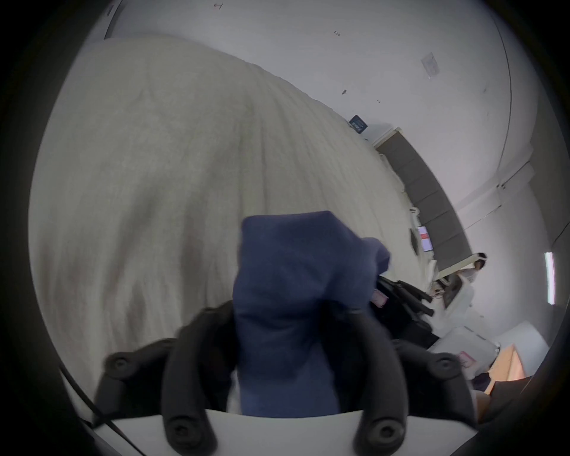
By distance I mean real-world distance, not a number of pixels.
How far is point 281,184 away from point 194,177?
0.331ft

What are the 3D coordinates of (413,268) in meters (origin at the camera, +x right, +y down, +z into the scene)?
(0.469, 0.144, 0.489)

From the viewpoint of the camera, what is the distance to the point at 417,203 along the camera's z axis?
908mm

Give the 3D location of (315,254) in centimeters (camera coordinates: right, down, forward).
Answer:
(1.7, 1.5, 9.5)

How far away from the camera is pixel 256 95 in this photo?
11.37 inches

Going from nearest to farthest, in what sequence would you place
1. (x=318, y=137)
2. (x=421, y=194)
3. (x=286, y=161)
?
(x=286, y=161)
(x=318, y=137)
(x=421, y=194)

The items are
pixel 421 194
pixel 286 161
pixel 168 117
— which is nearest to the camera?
pixel 168 117

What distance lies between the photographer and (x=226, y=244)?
121 mm

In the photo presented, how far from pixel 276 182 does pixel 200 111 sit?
0.457 feet

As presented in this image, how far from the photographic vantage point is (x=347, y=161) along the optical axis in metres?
0.432

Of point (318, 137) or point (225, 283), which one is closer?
point (225, 283)

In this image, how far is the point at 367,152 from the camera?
80.5 cm

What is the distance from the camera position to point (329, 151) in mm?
369

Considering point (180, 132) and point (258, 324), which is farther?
point (180, 132)

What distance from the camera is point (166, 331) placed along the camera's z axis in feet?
0.230

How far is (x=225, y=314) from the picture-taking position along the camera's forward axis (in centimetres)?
8.4

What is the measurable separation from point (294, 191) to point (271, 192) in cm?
3.8

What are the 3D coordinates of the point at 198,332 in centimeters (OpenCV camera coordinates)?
(-3.9, 4.7, 6.0)

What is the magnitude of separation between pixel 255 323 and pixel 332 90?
4.217 feet

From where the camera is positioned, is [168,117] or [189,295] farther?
[168,117]

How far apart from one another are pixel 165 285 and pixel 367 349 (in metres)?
0.112

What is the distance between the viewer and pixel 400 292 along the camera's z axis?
0.156 m
